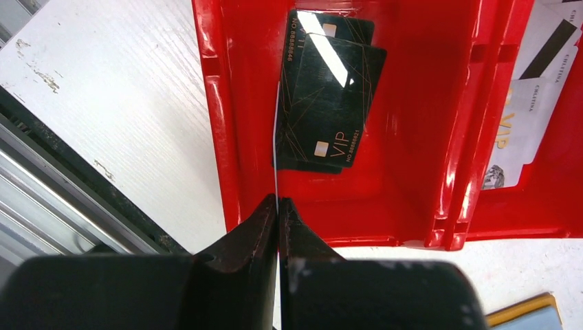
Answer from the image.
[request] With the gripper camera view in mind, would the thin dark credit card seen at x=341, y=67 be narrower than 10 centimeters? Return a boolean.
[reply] True
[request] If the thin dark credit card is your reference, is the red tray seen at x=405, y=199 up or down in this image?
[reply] Down.
